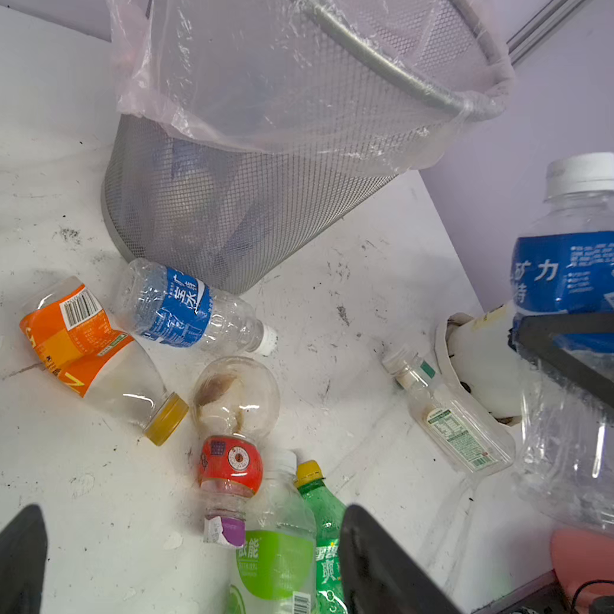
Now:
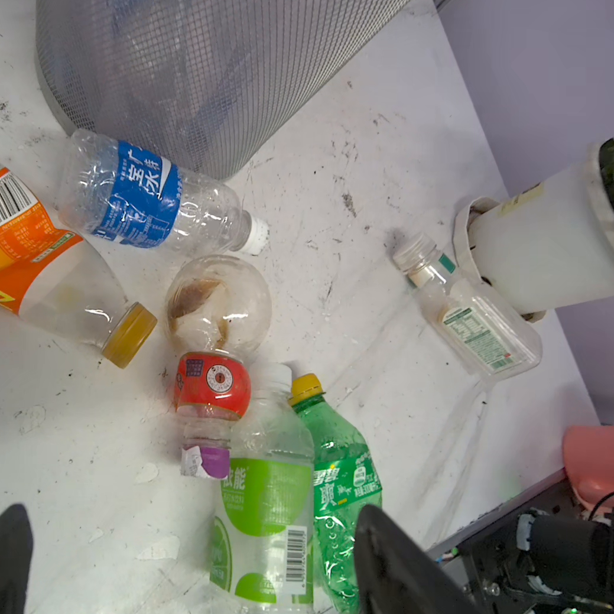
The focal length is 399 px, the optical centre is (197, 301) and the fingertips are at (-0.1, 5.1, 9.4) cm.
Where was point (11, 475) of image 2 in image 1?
[64, 533]
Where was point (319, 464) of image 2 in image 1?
[320, 541]
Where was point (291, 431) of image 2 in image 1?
[297, 509]
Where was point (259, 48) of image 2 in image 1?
[272, 215]
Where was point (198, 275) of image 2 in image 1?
[220, 371]
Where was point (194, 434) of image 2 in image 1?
[215, 507]
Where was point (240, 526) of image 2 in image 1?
[253, 590]
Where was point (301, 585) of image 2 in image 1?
out of view
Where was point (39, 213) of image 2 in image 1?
[102, 317]
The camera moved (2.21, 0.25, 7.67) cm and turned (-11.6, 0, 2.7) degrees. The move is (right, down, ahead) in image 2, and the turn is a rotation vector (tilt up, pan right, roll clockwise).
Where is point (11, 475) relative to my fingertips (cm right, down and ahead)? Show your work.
In image 1: (64, 533)
Lens distortion: small
Without the rotation = (64, 533) rotated by (11.6, 0, -2.7) degrees = (84, 440)
Shift in x = 84 - 11 = 73 px
Pixels from centre = 84 - 197 = -113 px
Depth = (focal length * move right - pixels from centre * move ahead) / shift = (399 * 2.21 - (-113) * 7.67) / 73 = (881.79 - (-866.71)) / 73 = 1748.5 / 73 = 24.0 cm
Right of the camera ≈ -11.2 cm
Down from the camera ≈ 9.8 cm
Offset = (right, down, depth) - fingertips = (-11.2, 9.8, 24.0) - (-0.1, 5.1, 9.4) = (-11.1, 4.7, 14.6) cm
Would closing now pinch that exact spot? no
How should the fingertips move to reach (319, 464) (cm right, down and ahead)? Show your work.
In image 1: (320, 541)
Lens distortion: small, but non-square pixels can throw off triangulation
Depth by eye ≈ 28.3 cm
Right of the camera ≈ 8.7 cm
Down from the camera ≈ 10.8 cm
Offset = (right, down, depth) - fingertips = (8.7, 10.8, 28.3) - (-0.1, 5.1, 9.4) = (8.8, 5.7, 18.9) cm
Would closing now pinch that exact spot? no
